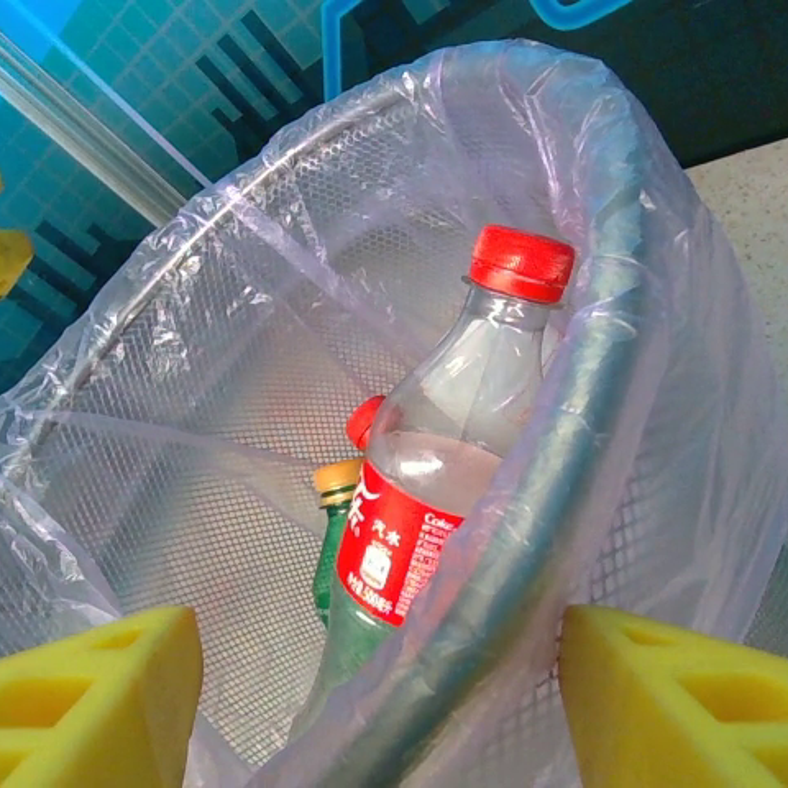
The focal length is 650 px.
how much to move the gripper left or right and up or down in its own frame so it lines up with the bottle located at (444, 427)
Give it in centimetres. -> Right: 2.2 cm and down: 2.8 cm
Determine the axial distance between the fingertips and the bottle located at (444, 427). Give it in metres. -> Roughly 0.115 m
